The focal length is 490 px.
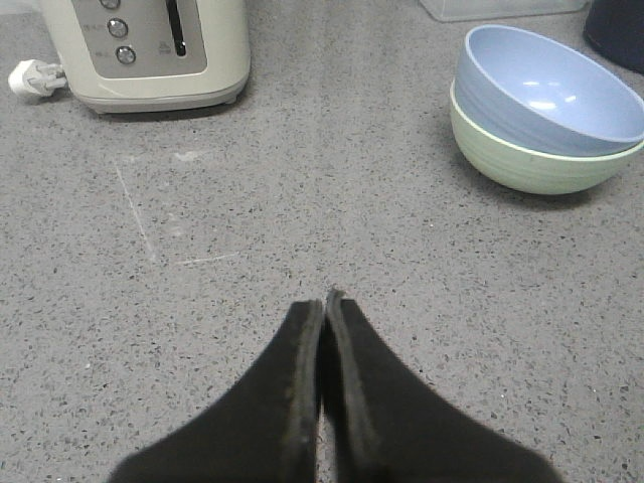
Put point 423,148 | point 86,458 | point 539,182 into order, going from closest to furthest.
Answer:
point 86,458 < point 539,182 < point 423,148

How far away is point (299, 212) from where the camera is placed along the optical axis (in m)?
0.340

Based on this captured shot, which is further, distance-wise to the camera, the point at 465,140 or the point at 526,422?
the point at 465,140

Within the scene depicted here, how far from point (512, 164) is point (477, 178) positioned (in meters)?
0.056

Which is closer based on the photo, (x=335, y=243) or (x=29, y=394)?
(x=29, y=394)

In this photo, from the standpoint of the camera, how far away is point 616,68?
0.484 meters

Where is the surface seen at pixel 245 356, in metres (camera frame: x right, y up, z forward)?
(-0.041, -0.073, 0.263)

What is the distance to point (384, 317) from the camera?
0.282 m

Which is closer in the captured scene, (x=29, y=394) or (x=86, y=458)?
(x=86, y=458)

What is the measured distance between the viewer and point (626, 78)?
47.0 cm

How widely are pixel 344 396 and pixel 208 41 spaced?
34.6cm

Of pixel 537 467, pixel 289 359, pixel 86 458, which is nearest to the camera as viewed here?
pixel 537 467

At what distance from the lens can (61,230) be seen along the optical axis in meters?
0.326

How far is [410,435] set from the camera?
0.065m

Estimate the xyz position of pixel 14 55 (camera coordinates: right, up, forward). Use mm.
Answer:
(-305, 162, 492)

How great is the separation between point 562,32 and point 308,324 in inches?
21.65

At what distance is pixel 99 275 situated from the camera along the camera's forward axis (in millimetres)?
301

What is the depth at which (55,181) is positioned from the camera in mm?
361

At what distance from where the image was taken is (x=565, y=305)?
0.289 m

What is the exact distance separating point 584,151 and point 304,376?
27.2 cm

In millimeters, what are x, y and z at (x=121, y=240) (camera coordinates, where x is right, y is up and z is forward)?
(-130, -14, 320)

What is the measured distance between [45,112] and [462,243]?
35.7 centimetres

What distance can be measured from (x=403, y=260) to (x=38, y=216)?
245mm
